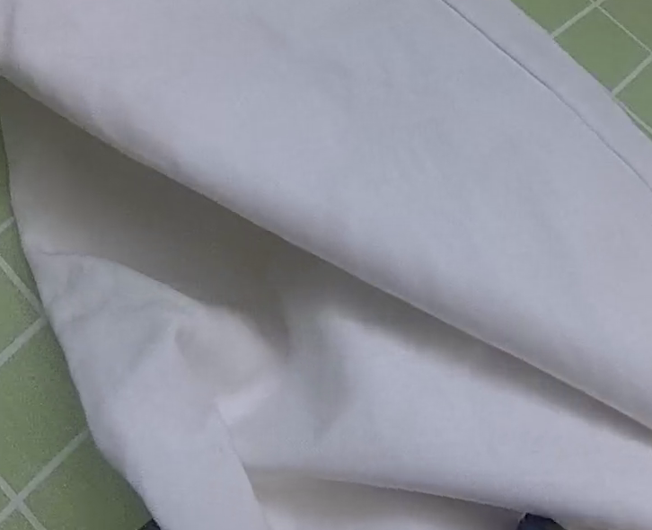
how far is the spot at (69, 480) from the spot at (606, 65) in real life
273 mm
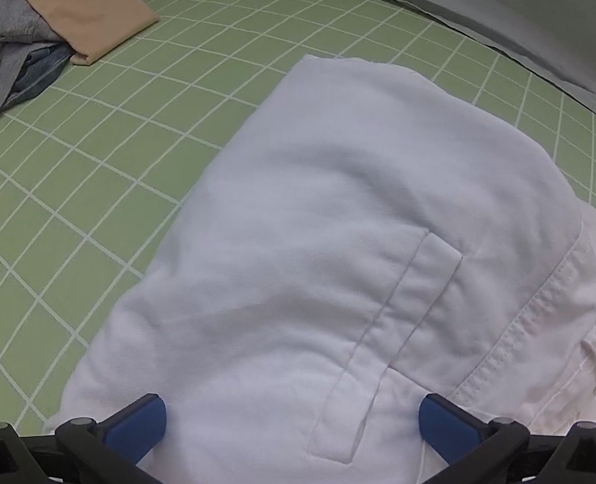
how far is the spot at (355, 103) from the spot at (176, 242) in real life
93 mm
